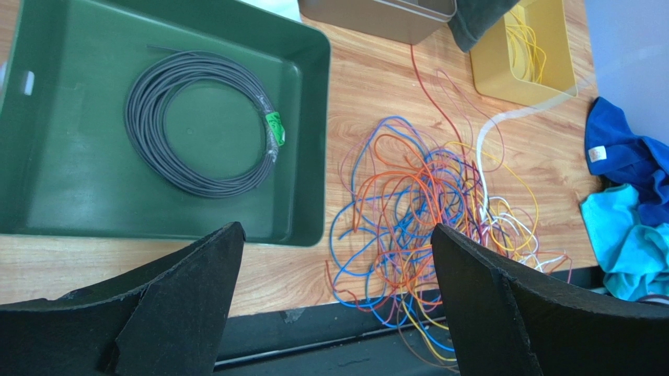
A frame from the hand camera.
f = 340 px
Input: A hand reaching in from which edge of the photo is more likely to knock the grey coil, left or right?
Output: Left
Input: Which direction, right or left, would a camera pan that heads away from the grey coil?
Output: Right
